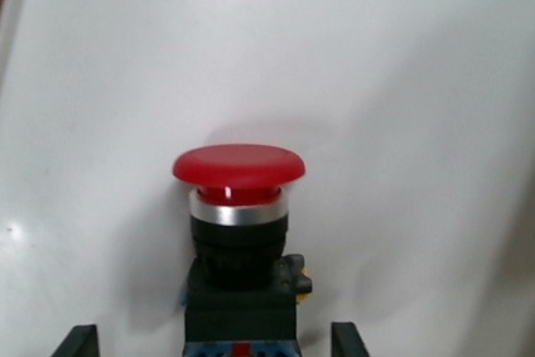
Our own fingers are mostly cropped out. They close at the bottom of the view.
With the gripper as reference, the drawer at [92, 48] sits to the left.
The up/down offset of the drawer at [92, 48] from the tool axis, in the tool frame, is 10 cm up.
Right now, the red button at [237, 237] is 4 cm from the gripper tips.
